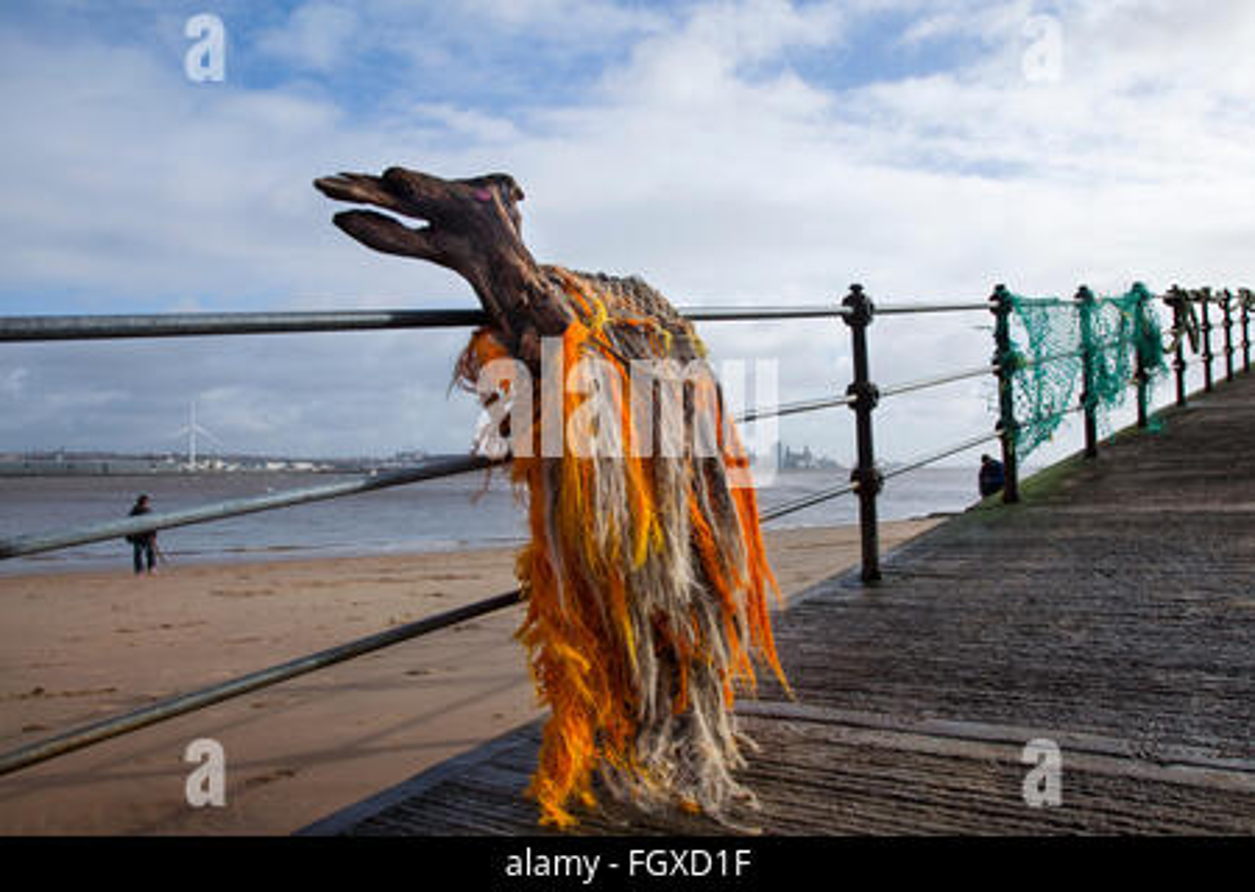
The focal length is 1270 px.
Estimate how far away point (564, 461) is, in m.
2.807
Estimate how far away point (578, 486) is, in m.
2.796
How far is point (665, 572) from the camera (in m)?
2.888
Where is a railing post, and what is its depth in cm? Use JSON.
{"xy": [865, 430], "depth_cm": 442.3}
